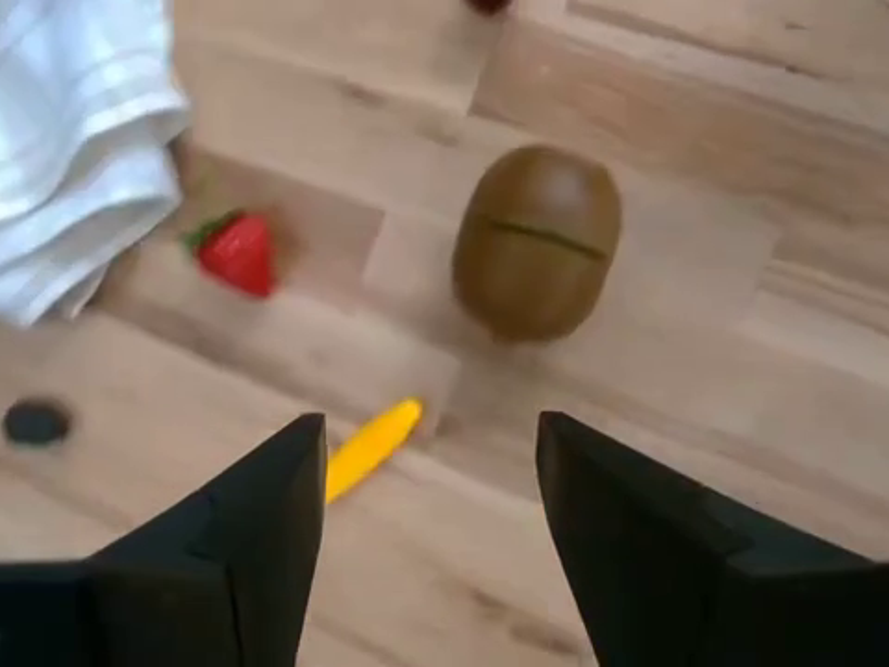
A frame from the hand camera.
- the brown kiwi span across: 0.05 metres.
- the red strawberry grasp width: 0.03 metres.
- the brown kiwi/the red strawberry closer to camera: The brown kiwi.
